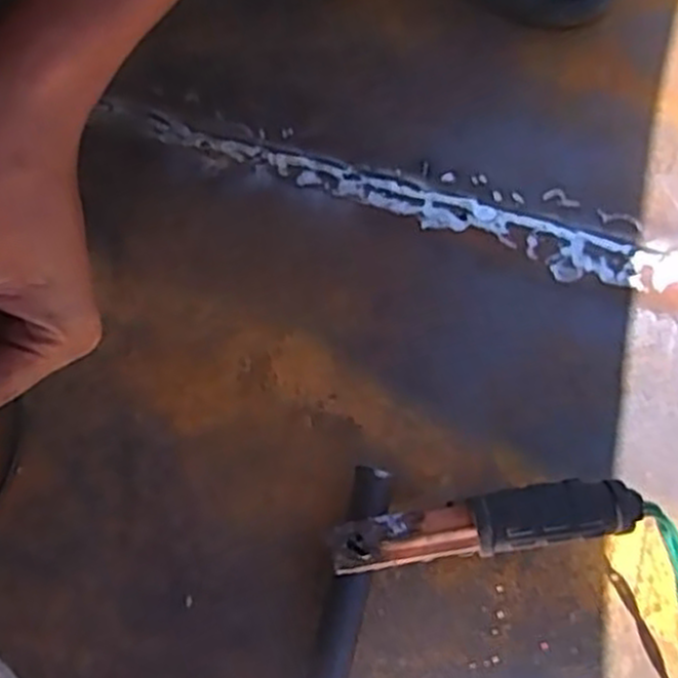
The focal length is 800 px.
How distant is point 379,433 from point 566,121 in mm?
232

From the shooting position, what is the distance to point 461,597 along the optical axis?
1.367 ft

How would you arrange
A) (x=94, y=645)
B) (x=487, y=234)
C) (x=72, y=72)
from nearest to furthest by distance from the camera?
(x=72, y=72) < (x=94, y=645) < (x=487, y=234)

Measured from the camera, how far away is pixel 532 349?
46.7cm

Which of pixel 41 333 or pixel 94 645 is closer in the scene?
pixel 41 333

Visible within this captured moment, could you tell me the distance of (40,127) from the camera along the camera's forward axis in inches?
9.87

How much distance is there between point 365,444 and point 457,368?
6.9 centimetres

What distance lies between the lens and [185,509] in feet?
1.384

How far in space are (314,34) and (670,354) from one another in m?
0.291

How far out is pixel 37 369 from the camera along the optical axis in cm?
26.7

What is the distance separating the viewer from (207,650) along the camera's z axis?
398 mm

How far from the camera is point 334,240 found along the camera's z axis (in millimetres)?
473

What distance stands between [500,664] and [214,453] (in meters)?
0.185

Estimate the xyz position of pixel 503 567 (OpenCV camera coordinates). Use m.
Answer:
(0.085, 0.124, 0.429)

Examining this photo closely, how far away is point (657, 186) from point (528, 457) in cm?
19.2

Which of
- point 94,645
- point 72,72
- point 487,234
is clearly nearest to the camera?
point 72,72

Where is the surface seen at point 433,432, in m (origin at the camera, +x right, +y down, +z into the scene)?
(0.049, 0.053, 0.444)

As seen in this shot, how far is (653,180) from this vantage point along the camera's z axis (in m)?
0.513

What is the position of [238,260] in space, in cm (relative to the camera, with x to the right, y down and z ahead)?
(-6.2, -4.4, 46.7)

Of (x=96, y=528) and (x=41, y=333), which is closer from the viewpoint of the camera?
(x=41, y=333)

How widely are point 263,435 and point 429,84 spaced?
244 mm

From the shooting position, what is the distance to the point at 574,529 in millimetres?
379
